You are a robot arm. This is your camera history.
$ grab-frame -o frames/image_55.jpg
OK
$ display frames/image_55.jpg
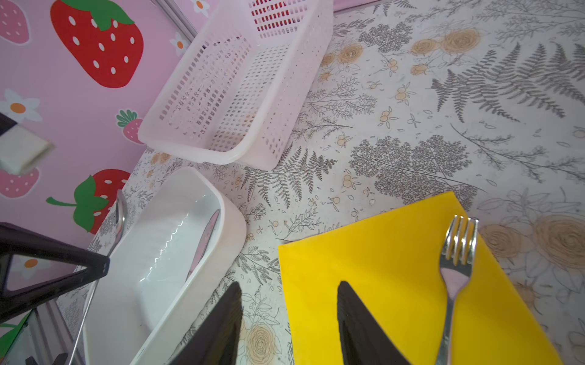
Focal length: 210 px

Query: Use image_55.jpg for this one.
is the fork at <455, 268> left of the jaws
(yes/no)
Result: No
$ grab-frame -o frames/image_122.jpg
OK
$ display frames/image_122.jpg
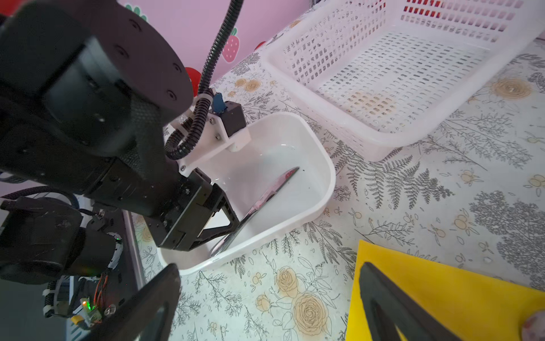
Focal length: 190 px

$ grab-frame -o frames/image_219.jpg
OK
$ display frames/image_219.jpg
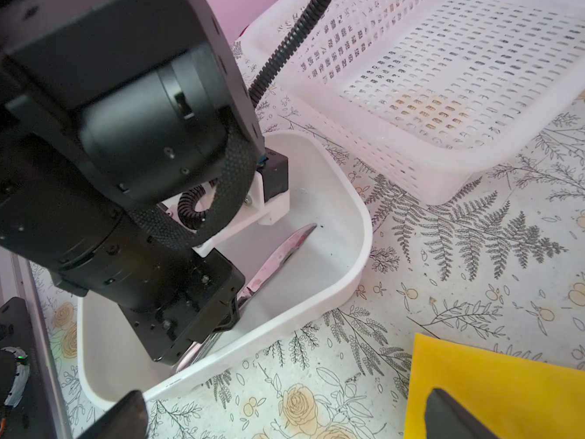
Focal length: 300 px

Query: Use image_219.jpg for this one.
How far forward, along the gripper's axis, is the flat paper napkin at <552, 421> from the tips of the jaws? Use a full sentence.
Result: Along where the gripper points, the separation between its tips and the flat paper napkin at <552, 421> is 5.2 centimetres.
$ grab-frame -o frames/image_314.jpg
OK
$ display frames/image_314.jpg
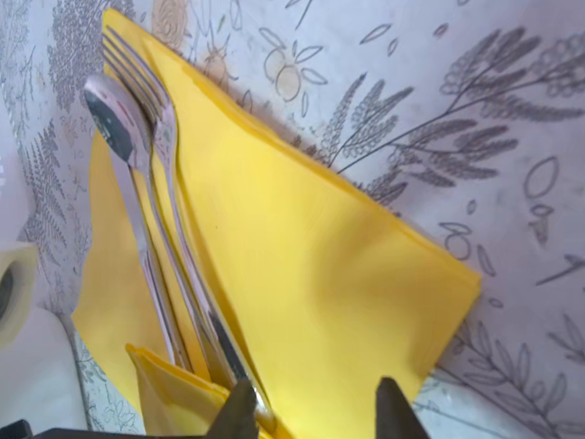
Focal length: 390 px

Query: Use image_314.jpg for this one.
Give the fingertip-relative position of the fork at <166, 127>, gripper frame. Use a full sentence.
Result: The gripper-frame move from the fingertips to the fork at <166, 127> is 6.3 centimetres left, 3.0 centimetres up and 10.1 centimetres forward.
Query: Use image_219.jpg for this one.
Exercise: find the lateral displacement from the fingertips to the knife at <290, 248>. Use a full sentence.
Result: I need to move sideways to line up with the knife at <290, 248>, and the move is 0.8 centimetres right.
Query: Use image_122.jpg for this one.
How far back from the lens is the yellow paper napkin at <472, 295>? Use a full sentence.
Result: The yellow paper napkin at <472, 295> appears at a camera distance of 19.0 centimetres.
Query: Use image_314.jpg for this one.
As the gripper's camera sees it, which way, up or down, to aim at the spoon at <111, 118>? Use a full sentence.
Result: For the fingers to point right at the spoon at <111, 118>, the wrist-cam view says move up.
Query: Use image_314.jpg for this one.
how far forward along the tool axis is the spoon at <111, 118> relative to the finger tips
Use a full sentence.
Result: The approach depth from the fingertips to the spoon at <111, 118> is about 10.8 centimetres.
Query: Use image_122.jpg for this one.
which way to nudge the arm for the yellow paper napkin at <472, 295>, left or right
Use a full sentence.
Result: Relative to the gripper, the yellow paper napkin at <472, 295> is on the right.
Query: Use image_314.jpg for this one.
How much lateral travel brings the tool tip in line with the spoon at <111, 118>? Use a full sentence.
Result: The left/right displacement of the spoon at <111, 118> relative to the tool tip is 9.0 centimetres left.
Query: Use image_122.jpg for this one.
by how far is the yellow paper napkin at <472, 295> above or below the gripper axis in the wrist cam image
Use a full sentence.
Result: The up/down offset of the yellow paper napkin at <472, 295> from the tool axis, in the gripper's frame, is 10.5 centimetres down.
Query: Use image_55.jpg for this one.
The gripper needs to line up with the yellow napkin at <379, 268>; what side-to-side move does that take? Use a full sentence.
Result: The lateral move that lines the hand up with the yellow napkin at <379, 268> is 9.2 centimetres right.
